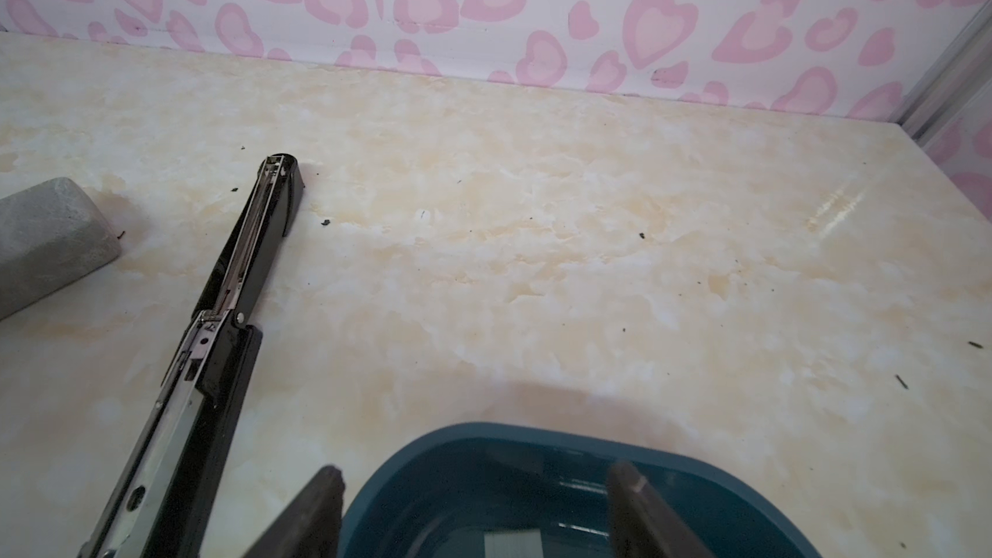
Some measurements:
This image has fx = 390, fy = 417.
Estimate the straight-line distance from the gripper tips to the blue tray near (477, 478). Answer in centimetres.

Approximately 7.9 centimetres.

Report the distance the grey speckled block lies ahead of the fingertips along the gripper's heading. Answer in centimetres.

16.6 centimetres forward.

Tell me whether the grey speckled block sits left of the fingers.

Yep.

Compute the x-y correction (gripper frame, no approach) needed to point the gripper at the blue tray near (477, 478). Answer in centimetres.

0.4 centimetres right, 6.3 centimetres down.

